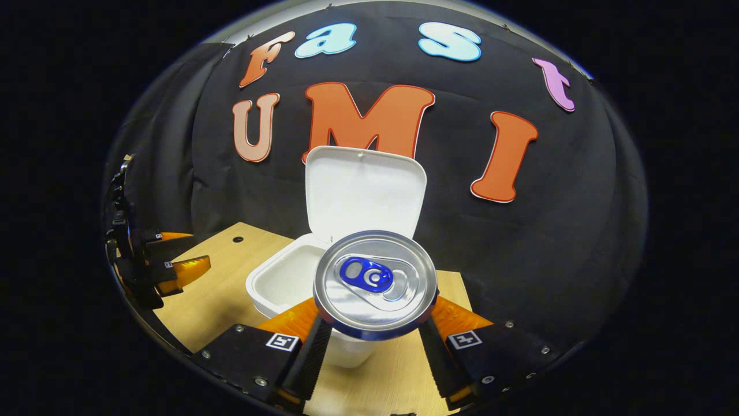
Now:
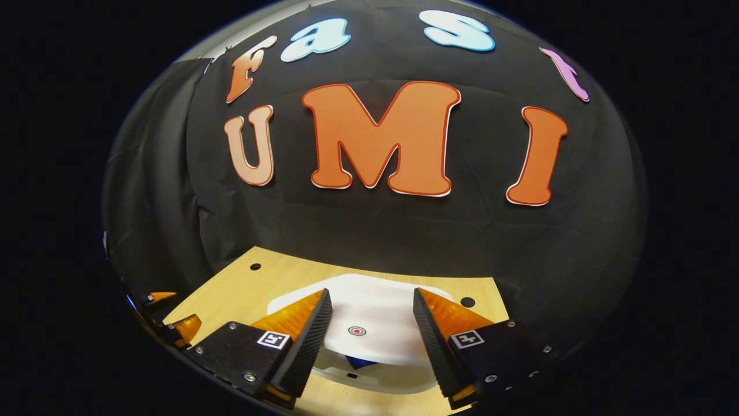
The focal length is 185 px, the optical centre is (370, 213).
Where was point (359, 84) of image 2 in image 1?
[354, 84]
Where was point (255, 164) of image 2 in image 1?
[254, 142]
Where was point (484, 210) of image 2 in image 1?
[449, 200]
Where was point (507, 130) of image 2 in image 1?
[475, 130]
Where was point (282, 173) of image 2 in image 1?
[277, 151]
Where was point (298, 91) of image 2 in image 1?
[304, 84]
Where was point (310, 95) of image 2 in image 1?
[312, 88]
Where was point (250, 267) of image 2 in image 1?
[233, 239]
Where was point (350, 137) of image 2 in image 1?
[339, 126]
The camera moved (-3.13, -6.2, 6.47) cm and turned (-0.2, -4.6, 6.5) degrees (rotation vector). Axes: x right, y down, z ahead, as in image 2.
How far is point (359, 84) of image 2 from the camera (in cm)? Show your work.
In image 1: (354, 84)
Lens distortion: too large to triangulate
Depth ≈ 29.9 cm
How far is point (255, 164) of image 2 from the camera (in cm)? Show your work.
In image 1: (254, 142)
Lens distortion: too large to triangulate
Depth ≈ 48.3 cm
